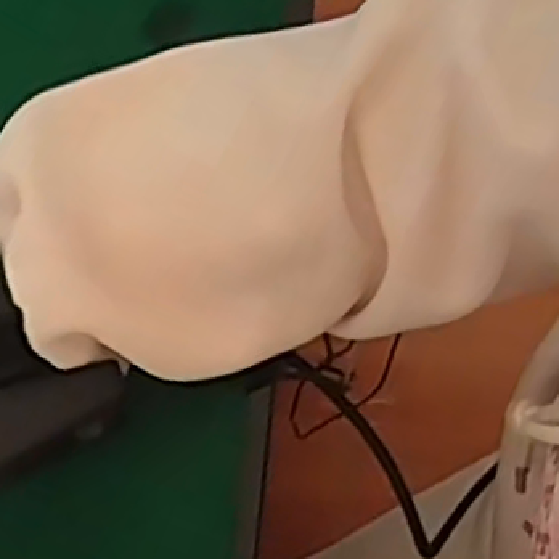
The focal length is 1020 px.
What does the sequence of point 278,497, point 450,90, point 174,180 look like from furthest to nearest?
point 278,497, point 174,180, point 450,90

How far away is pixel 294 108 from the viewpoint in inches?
14.52

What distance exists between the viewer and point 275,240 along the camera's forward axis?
1.245 ft

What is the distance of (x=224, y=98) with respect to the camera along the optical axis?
0.383m

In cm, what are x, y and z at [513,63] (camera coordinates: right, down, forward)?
(7.8, -7.2, 33.0)

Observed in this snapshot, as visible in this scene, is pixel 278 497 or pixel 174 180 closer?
pixel 174 180

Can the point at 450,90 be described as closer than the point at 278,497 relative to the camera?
Yes

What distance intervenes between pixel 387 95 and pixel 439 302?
82mm

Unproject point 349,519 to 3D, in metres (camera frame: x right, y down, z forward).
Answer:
(0.050, 0.165, 0.725)

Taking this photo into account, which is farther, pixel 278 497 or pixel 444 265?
pixel 278 497

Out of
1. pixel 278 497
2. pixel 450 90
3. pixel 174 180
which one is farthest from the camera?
pixel 278 497

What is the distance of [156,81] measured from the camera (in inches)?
15.68

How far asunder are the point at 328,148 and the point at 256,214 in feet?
0.117

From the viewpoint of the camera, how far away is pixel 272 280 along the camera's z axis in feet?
1.273

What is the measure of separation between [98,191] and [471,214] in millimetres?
131

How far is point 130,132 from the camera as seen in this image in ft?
1.239

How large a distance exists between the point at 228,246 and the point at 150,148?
0.149 feet

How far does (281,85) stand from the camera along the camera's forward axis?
0.379 metres

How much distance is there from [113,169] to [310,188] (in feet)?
0.231

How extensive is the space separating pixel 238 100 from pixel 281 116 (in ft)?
0.070

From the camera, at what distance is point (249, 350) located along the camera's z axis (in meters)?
0.398

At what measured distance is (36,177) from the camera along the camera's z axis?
1.218 ft

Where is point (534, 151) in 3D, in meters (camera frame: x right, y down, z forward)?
(0.081, -0.041, 0.316)
